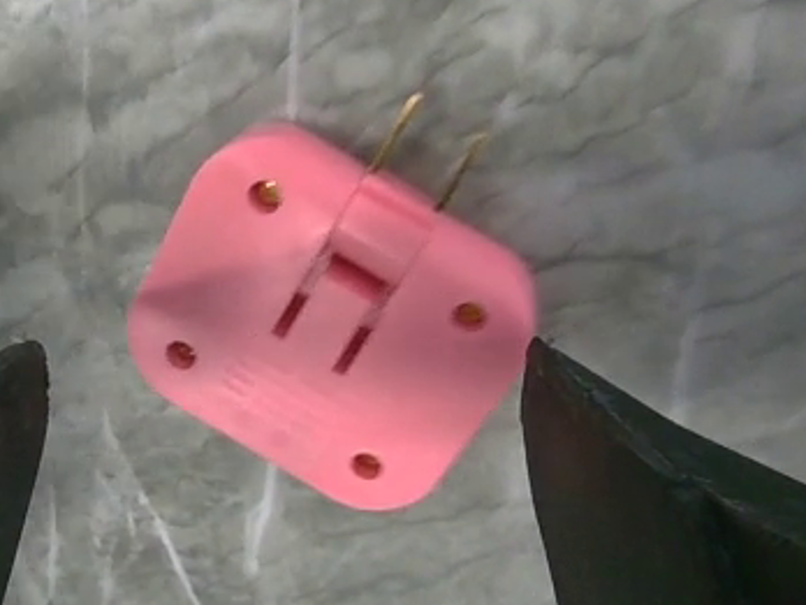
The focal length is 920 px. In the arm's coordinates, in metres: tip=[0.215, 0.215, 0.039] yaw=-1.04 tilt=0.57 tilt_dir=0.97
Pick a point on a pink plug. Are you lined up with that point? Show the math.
Pink plug: pixel (318, 314)
Spot straight below the gripper: (301, 335)
Error right in the picture ~ 0.003 m
Error up in the picture ~ 0.004 m
Picture right, in the arm's axes = (cos(yaw), sin(yaw)) = (cos(-1.04), sin(-1.04)) = (0.506, -0.862)
Picture up, in the arm's axes = (-sin(yaw), cos(yaw)) = (0.862, 0.506)
Move = error right * picture right + error up * picture up = 0.003 * (0.506, -0.862) + 0.004 * (0.862, 0.506) = (0.005, -0.001) m
Target = tip + move = (0.215, 0.215) + (0.005, -0.001) = (0.220, 0.214) m
Distance to move = sqrt(0.005**2 + (-0.001)**2) = 0.005 m
Lined up (within 0.02 m)? 0.005 < 0.02, so yes
